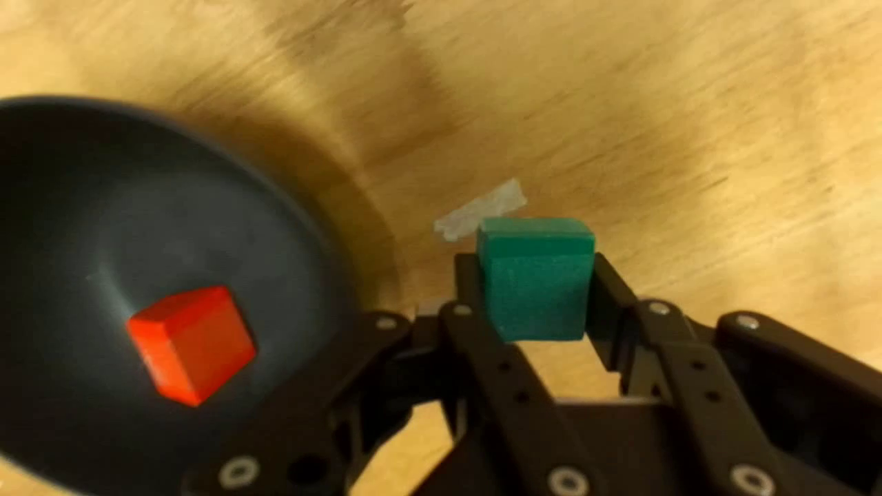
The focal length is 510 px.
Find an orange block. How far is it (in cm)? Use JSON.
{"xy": [191, 344], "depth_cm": 21.8}
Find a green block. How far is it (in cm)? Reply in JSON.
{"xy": [541, 295], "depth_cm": 15.2}
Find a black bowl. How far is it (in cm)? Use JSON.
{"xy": [166, 220], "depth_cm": 22.9}
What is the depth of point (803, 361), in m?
0.105
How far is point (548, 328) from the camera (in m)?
0.157
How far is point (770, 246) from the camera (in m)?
0.221
